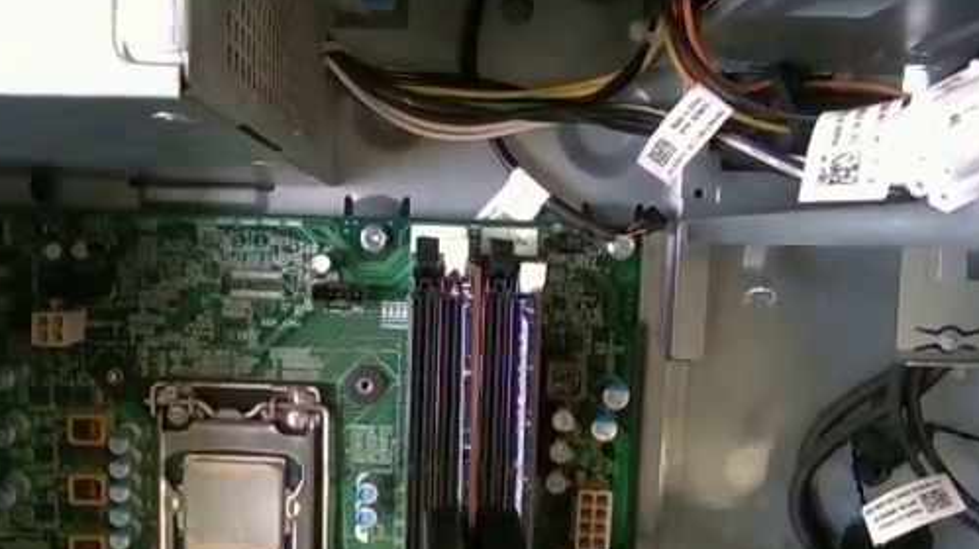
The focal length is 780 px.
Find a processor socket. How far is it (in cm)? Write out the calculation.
Position in the image: (244, 448)
Endpoints: (159, 494), (328, 486)
Apparent span = sqrt((328 - 159)**2 + (494 - 486)**2) = 169 px
True span ~ 5.0 cm
Depth = focal length * true span / apparent span = 780 * 5.0 / 169 = 23.1 cm
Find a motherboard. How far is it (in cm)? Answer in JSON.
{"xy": [91, 430], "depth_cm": 22.5}
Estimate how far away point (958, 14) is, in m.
0.168
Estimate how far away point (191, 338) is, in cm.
22.9
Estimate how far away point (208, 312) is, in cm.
22.9
